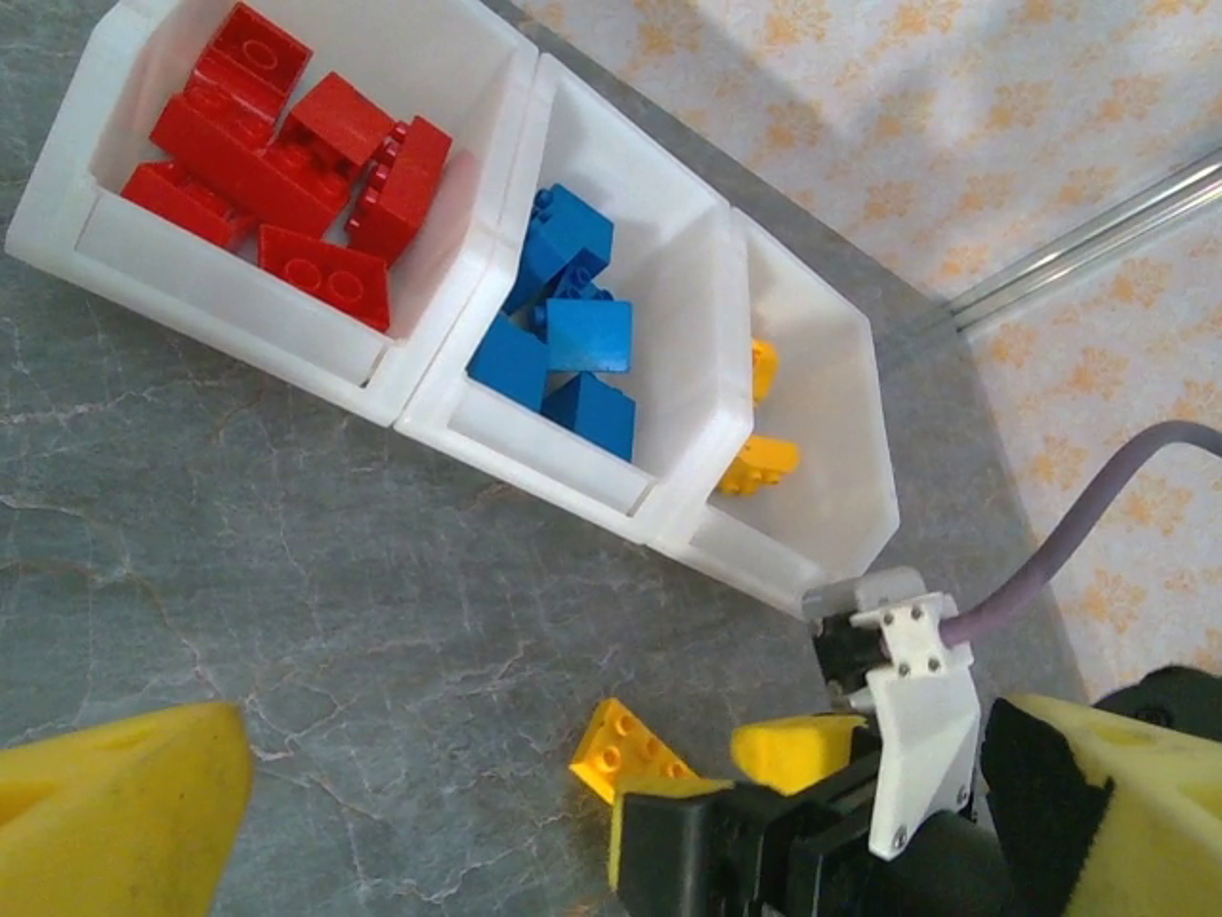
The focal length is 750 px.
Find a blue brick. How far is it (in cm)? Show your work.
Position in the image: (587, 333)
Opposite edges: (541, 335), (631, 335)
Span in pixels = 631 − 541 = 90 px
Physical span ≈ 4.0 cm
Depth = focal length × physical span ÷ span in pixels = 750 × 4.0 ÷ 90 = 33.3 cm
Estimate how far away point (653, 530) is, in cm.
31.8
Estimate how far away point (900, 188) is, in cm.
69.5
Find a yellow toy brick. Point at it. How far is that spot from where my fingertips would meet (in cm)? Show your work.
Where the fingertips would meet: pixel (611, 738), depth ≈ 9.4 cm
Yellow toy brick: pixel (617, 749), depth ≈ 29.3 cm
Forward = object depth − fingertip depth = 29.3 − 9.4 = 19.9 cm
Right of the fingertips ≈ 0.5 cm
Down from the fingertips ≈ 7.8 cm
Total distance = √(forward² + right² + down²) = √(19.9² + 0.5² + 7.8²) = 21.4 cm
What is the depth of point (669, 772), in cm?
29.8
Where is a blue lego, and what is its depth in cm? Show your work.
Position in the image: (592, 409)
Opposite edges: (559, 390), (632, 431)
Span in pixels = √((632 − 559)² + (431 − 390)²) = 84 px
Physical span ≈ 3.7 cm
Depth = focal length × physical span ÷ span in pixels = 750 × 3.7 ÷ 84 = 33.0 cm
